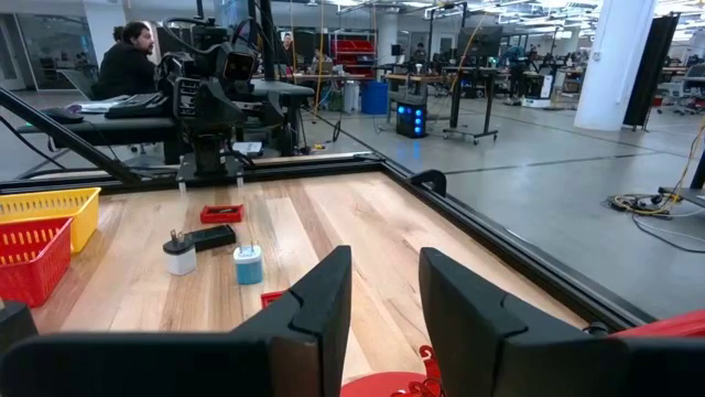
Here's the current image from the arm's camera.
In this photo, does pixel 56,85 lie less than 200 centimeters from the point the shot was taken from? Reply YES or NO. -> NO.
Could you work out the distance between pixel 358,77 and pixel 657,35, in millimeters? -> 3547 millimeters.
